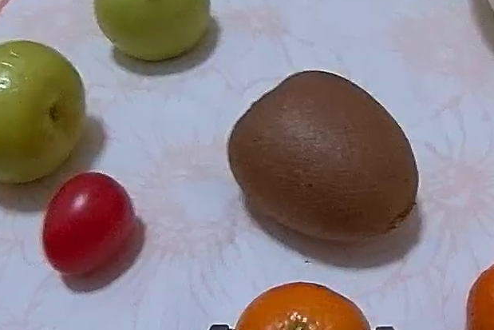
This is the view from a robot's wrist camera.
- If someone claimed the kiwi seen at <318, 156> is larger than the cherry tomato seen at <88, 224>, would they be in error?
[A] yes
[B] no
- [B] no
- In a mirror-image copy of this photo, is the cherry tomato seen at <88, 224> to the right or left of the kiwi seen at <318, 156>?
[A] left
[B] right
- [B] right
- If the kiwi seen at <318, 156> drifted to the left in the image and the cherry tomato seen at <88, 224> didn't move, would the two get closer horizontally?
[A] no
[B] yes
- [B] yes
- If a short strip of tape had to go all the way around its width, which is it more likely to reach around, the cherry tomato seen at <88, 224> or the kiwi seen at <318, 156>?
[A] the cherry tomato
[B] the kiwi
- [A] the cherry tomato
